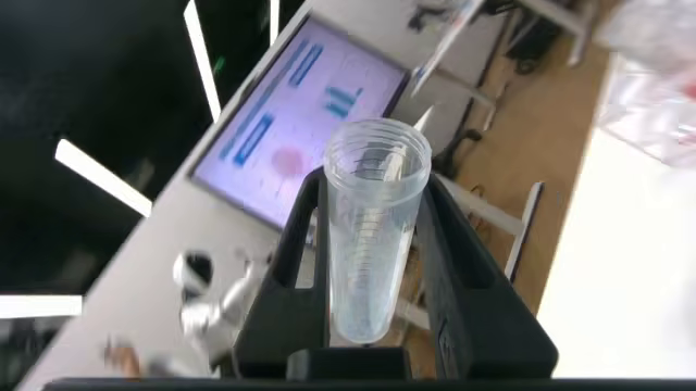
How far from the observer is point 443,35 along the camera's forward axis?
273.6 cm

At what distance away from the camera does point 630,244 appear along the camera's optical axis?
282 millimetres

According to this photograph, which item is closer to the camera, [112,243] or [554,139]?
[554,139]

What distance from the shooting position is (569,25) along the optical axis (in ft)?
6.999

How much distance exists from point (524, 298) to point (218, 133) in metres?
2.409

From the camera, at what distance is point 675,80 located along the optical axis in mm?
233

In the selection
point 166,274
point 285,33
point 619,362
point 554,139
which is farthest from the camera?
point 285,33

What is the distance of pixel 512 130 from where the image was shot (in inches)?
97.32

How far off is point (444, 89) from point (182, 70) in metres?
3.083

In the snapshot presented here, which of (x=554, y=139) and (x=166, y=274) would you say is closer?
(x=554, y=139)

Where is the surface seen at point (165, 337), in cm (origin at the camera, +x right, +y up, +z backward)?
(-132.4, -107.6, -262.1)

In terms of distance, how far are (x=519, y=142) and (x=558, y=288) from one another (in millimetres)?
2215

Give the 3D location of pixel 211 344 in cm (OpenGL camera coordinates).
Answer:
(-64.1, -74.2, -171.7)

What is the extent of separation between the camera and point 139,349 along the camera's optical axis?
256.5cm

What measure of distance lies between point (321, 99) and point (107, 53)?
2264 millimetres

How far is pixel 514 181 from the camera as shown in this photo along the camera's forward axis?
2.062 m

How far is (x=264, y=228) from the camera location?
2982 mm

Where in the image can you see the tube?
(370, 234)
